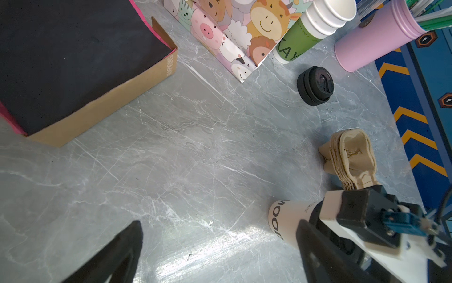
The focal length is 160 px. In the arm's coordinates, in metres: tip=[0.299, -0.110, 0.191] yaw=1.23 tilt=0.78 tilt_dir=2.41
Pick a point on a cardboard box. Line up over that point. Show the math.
Cardboard box: pixel (58, 134)
Where the gripper would land: (181, 198)
Gap right in the image: about -0.155 m
Gap up in the image: about 0.078 m
Image right, in the arm's axes = (cos(yaw), sin(yaw)) = (cos(1.23), sin(1.23)) = (0.334, 0.942)
Image up, in the arm's axes = (-sin(yaw), cos(yaw)) = (-0.942, 0.334)
Move = gap right * image right + gap up * image up = -0.155 * (0.334, 0.942) + 0.078 * (-0.942, 0.334) = (-0.125, -0.120) m
Target = tip + move = (0.299, -0.110) + (-0.125, -0.120) = (0.174, -0.230) m
Distance to move = sqrt((-0.125)^2 + (-0.120)^2) = 0.173 m
Lined up before moving (within 0.02 m)? 0.173 >= 0.02, so no
